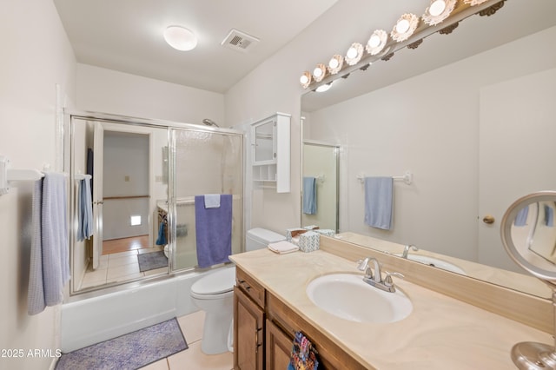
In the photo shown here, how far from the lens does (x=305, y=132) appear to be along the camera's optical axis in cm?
190

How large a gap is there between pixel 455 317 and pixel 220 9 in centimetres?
227

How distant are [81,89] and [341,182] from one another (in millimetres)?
2911

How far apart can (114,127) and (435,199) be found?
113 inches

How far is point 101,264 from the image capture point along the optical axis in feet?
8.84

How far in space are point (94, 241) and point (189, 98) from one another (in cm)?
207

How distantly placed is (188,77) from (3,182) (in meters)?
2.35

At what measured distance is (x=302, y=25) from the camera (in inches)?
73.5

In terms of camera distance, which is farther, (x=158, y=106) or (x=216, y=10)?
(x=158, y=106)

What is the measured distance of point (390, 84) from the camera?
1.30m

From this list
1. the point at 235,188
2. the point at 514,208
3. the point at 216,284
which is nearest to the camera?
the point at 514,208

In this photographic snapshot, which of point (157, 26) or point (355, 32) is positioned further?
point (157, 26)

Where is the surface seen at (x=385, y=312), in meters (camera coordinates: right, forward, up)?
(0.47, 1.01, -0.56)

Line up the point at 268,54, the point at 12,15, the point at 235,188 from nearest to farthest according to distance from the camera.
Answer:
the point at 12,15 → the point at 268,54 → the point at 235,188

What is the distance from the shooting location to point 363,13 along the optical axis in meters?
1.45

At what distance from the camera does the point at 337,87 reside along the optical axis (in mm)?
1610

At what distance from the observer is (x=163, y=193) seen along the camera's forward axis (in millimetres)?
3096

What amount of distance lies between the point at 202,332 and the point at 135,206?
2957mm

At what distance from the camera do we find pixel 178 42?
1955 mm

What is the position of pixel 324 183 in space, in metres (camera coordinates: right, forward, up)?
(0.36, 1.75, 0.01)

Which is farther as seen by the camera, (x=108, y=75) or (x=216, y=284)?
(x=108, y=75)

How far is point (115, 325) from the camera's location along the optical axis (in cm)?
192

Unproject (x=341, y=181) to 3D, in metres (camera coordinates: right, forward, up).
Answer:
(0.44, 1.59, 0.03)
